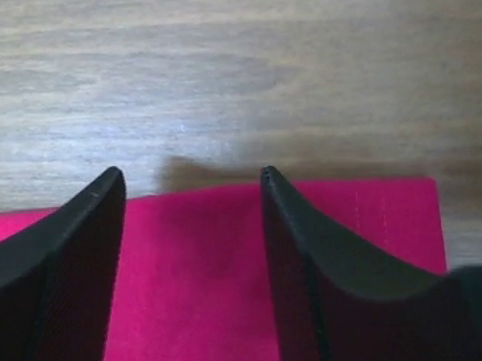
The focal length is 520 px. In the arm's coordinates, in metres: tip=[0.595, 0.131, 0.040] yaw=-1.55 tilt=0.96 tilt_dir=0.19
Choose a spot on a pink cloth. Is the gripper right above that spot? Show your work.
Pink cloth: at (190, 360)
Spot straight below the gripper: (204, 175)
Offset right in the picture ≈ -0.005 m
Offset up in the picture ≈ -0.059 m
Picture right, in the arm's axes = (cos(yaw), sin(yaw)) = (cos(-1.55), sin(-1.55)) = (0.021, -1.000)
Picture up, in the arm's axes = (-sin(yaw), cos(yaw)) = (1.000, 0.021)
Move = offset right * picture right + offset up * picture up = -0.005 * (0.021, -1.000) + (-0.059) * (1.000, 0.021) = (-0.059, 0.004) m
Target = tip + move = (0.595, 0.131) + (-0.059, 0.004) = (0.536, 0.135) m
Distance to move = sqrt((-0.059)^2 + 0.004^2) = 0.059 m
Lined up (within 0.02 m)? 0.059 >= 0.02, so no
